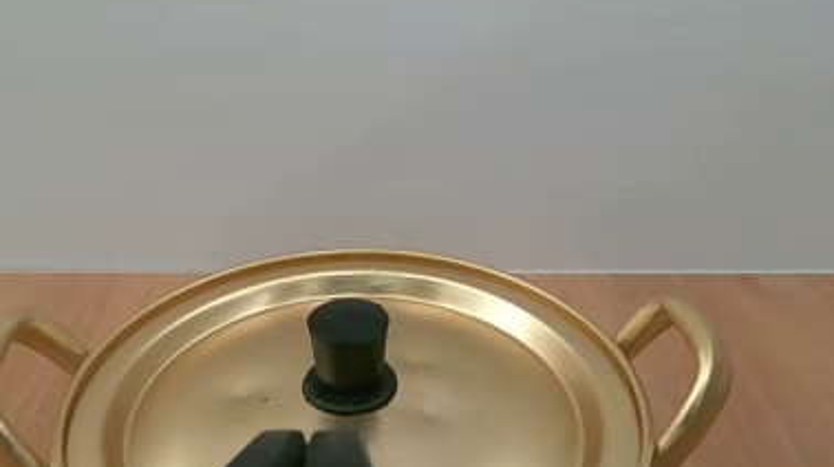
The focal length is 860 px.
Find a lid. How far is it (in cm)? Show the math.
Pixel: (477, 417)
Opposite edges: (76, 379), (648, 460)
Span in pixels = √((648 - 76)² + (460 - 379)²) = 578 px
Real span ≈ 16.6 cm
Distance = focal length · real span / span in pixels = 860 · 16.6 / 578 = 24.7 cm
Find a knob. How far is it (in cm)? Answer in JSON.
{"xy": [347, 357], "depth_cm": 23.3}
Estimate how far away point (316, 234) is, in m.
0.437
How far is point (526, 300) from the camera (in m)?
0.298
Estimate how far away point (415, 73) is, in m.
0.397
